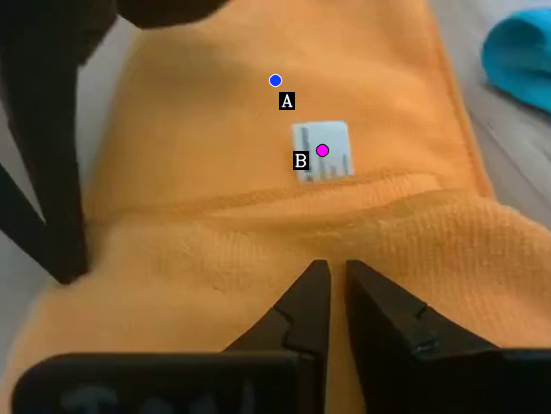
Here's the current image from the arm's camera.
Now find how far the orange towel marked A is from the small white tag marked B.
Roughly 4.6 centimetres.

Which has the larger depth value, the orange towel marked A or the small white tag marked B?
The orange towel.

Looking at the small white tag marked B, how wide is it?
Roughly 2.0 centimetres.

